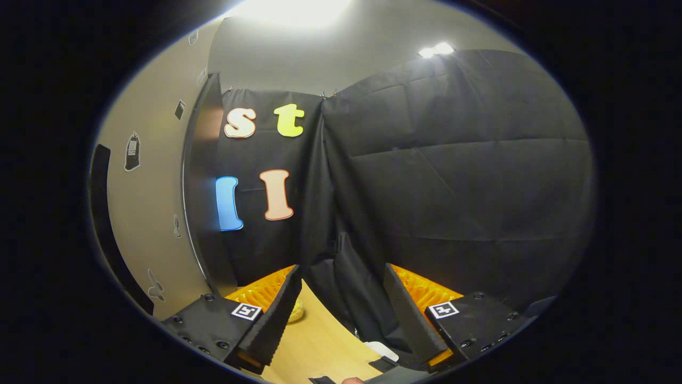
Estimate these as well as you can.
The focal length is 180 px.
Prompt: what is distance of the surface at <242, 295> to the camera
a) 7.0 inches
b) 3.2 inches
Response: b) 3.2 inches

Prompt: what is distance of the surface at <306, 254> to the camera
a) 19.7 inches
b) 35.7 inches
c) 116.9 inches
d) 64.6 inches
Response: b) 35.7 inches

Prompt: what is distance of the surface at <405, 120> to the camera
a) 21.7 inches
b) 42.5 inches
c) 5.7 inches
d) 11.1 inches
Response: a) 21.7 inches

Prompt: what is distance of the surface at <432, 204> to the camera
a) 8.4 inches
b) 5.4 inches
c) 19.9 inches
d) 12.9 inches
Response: c) 19.9 inches

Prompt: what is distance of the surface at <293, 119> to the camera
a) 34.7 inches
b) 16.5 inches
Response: a) 34.7 inches

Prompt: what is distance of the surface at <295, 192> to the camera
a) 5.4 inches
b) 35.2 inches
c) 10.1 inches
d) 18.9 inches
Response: b) 35.2 inches

